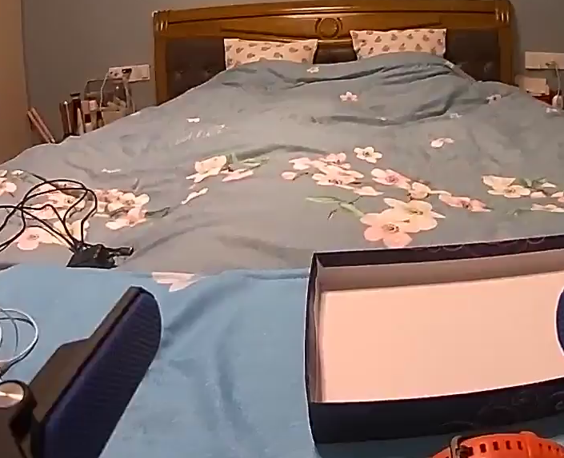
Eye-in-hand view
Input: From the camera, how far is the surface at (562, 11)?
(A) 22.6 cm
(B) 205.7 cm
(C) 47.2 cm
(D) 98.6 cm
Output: (B) 205.7 cm
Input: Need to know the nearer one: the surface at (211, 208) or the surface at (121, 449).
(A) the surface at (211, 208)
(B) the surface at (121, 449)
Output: (B) the surface at (121, 449)
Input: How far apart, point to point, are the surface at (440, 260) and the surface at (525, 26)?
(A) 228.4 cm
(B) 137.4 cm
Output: (A) 228.4 cm
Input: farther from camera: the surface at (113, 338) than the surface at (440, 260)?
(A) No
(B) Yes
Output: (A) No
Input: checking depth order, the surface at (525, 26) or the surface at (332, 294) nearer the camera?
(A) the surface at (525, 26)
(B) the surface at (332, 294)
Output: (B) the surface at (332, 294)
